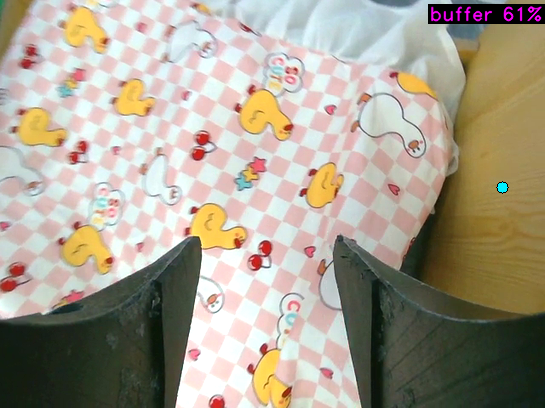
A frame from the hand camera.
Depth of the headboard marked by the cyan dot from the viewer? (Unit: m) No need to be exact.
approximately 0.19 metres
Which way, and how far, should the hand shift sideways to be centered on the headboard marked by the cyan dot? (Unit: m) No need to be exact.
0.14 metres to the right
